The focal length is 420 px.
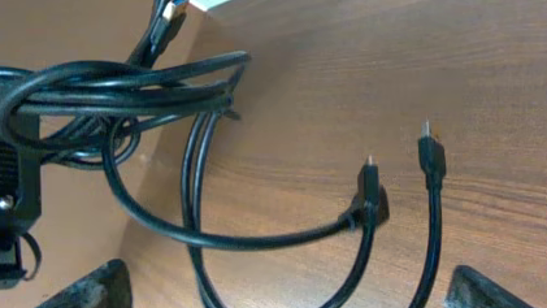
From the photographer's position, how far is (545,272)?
1.124ft

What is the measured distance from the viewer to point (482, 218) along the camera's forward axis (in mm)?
395

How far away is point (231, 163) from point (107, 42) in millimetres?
452

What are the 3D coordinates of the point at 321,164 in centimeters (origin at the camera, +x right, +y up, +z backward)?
(6.8, -1.4, -58.9)

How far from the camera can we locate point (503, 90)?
0.419m

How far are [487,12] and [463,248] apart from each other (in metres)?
0.267

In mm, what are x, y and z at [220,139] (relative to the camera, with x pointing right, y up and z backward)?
(-102, 29, -825)

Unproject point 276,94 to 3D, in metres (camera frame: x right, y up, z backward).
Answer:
(0.005, 0.104, -0.731)

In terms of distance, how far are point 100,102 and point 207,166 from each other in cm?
66.8

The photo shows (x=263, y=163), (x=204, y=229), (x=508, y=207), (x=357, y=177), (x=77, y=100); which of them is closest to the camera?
(x=77, y=100)

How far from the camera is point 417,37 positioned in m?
0.529

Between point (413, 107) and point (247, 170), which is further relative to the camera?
point (247, 170)

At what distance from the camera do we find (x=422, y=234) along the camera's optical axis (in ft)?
1.435

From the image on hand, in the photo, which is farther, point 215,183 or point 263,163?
point 215,183

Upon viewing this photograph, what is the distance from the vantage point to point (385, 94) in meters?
0.539

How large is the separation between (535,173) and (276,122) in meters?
0.411

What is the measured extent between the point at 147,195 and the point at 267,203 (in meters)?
0.435

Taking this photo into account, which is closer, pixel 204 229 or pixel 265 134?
pixel 265 134

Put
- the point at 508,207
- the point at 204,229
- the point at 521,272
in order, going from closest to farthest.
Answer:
the point at 521,272 < the point at 508,207 < the point at 204,229

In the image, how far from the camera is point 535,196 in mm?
365

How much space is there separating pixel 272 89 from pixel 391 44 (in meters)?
0.247

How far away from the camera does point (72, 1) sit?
0.913 m

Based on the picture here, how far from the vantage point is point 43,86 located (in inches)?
6.32
